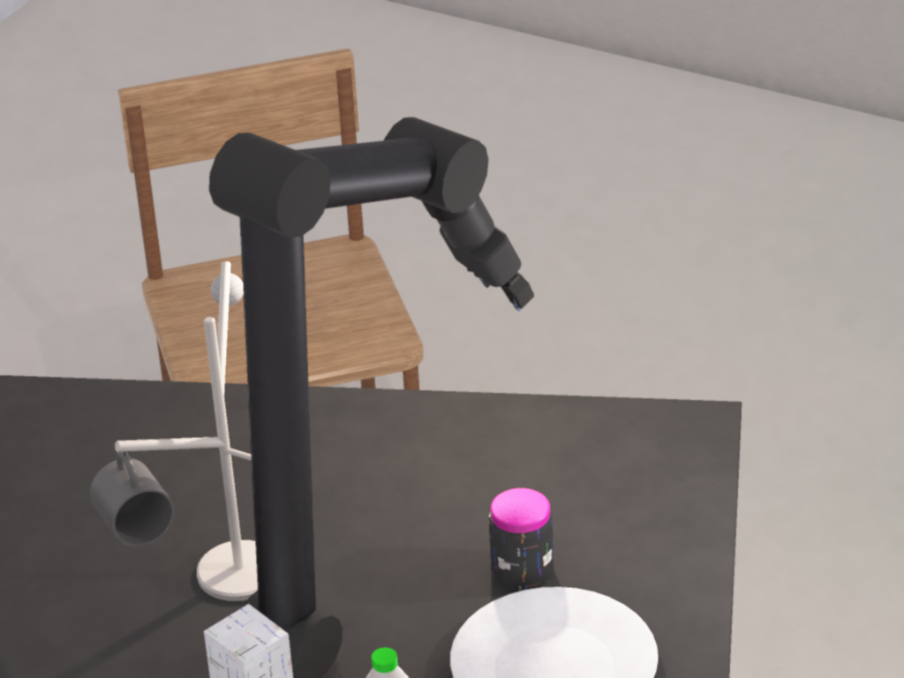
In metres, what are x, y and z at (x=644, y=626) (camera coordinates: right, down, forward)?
(0.244, 0.365, 3.319)

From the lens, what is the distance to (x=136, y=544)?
329.9cm

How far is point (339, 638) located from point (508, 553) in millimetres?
273

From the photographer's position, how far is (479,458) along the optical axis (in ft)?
11.957

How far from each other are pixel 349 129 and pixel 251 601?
1.650m

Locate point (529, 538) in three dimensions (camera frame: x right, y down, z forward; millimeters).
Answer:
(99, 257, 3357)

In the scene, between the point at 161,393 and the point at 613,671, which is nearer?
the point at 613,671

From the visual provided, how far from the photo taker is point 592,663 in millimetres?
3293

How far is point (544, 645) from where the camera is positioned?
3324mm

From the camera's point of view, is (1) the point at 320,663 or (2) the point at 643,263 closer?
(1) the point at 320,663

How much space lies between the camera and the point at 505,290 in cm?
331.1

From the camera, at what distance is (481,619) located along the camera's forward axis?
3.347 m

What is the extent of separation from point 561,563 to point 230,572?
43.6 centimetres

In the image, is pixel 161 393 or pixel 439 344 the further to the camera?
pixel 439 344

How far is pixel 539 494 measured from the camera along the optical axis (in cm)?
339.4

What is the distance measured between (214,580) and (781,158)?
2.749 m

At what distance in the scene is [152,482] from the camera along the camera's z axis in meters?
3.291
